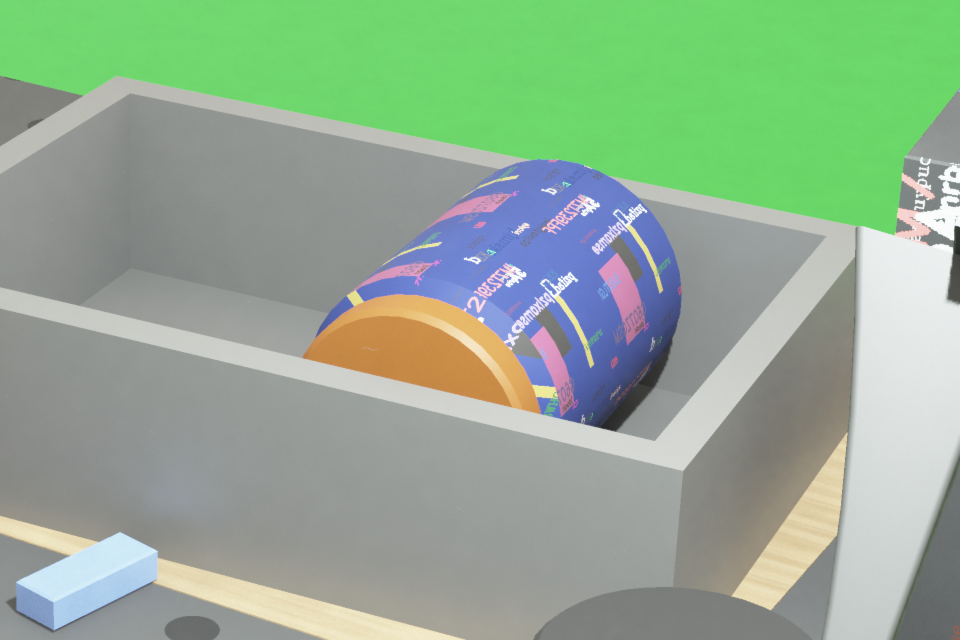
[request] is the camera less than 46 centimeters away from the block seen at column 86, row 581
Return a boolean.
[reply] False
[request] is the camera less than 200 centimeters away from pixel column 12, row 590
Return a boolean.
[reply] True
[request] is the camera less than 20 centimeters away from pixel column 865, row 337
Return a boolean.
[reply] False
